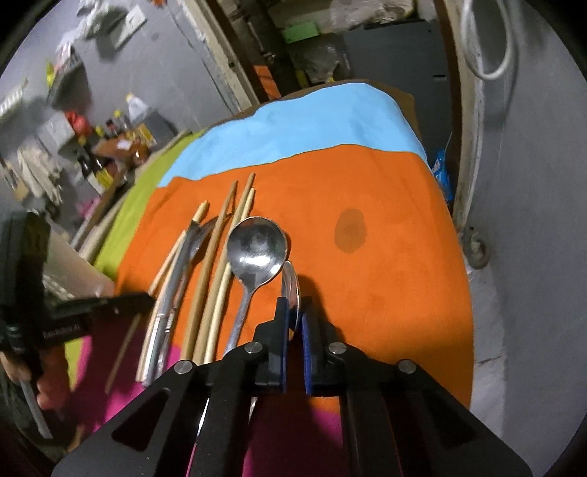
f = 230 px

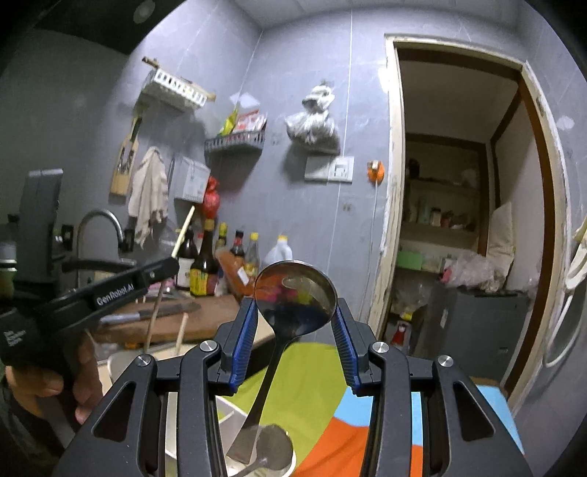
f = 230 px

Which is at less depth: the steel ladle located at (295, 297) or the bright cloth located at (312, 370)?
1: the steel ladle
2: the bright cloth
1
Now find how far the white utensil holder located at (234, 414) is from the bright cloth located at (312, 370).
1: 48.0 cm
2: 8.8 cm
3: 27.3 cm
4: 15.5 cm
3
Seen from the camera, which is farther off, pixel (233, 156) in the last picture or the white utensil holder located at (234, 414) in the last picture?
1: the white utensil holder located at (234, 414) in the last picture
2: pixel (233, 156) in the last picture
2
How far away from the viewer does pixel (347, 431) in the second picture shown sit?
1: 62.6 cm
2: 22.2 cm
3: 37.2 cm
2
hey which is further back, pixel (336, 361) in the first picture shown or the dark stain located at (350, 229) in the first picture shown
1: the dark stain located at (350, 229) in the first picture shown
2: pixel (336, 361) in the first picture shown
1
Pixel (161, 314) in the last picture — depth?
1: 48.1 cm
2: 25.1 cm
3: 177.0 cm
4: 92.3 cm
1
